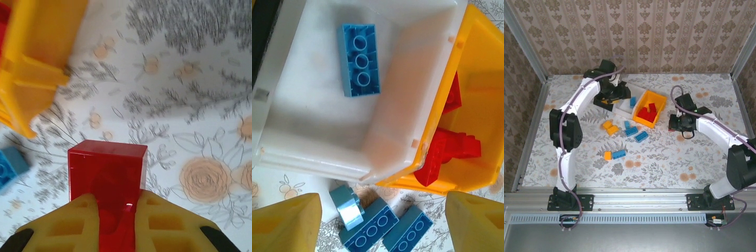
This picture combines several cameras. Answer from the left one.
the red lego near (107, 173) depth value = 3.3 inches
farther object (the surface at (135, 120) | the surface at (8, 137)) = the surface at (8, 137)
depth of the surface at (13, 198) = 8.5 inches
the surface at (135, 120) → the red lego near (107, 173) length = 4.0 inches
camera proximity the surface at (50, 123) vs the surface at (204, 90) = the surface at (204, 90)
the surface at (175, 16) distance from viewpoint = 6.6 inches
